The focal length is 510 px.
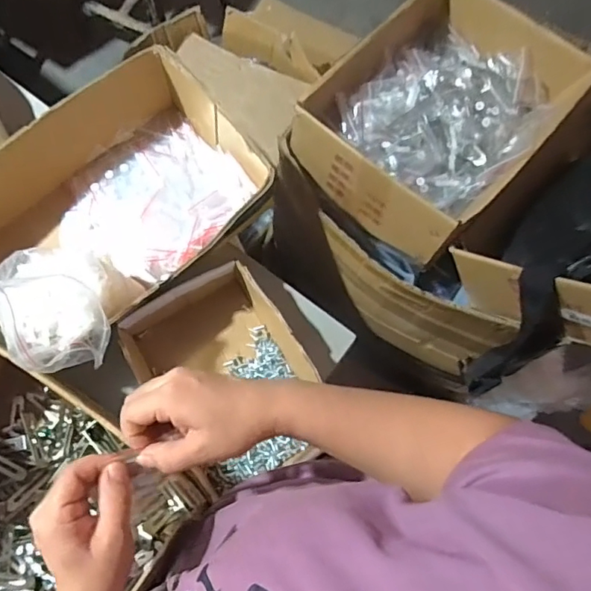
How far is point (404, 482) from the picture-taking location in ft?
1.249

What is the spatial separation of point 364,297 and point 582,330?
0.259m

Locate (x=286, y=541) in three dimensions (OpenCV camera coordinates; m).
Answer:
(-0.005, 0.140, 0.281)

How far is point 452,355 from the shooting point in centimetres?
74.9

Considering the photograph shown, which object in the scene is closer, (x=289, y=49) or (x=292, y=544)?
(x=292, y=544)

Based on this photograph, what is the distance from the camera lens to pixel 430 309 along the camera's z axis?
2.102ft

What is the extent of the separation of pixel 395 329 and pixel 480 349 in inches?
4.63

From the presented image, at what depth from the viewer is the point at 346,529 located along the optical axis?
0.263 m

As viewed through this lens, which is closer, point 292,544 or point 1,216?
point 292,544

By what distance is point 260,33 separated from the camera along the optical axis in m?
1.238

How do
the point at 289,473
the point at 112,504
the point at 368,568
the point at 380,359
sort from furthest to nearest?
the point at 380,359
the point at 289,473
the point at 112,504
the point at 368,568

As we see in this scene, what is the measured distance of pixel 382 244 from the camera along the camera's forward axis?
683 millimetres

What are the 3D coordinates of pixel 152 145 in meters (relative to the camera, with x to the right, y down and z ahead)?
(-0.190, -0.196, 0.676)

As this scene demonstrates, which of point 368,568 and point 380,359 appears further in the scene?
point 380,359

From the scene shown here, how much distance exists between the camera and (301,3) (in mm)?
1885

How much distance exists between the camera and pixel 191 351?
626 millimetres

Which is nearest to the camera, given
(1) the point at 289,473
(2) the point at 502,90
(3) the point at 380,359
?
(1) the point at 289,473

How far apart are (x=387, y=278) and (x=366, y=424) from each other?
0.284 meters

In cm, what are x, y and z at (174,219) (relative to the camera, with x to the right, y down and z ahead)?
(-15.7, -9.7, 65.5)

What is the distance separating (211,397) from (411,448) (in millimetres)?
154

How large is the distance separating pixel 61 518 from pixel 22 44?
1.676 m

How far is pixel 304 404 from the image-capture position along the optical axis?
371 mm

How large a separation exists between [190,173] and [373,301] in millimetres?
299
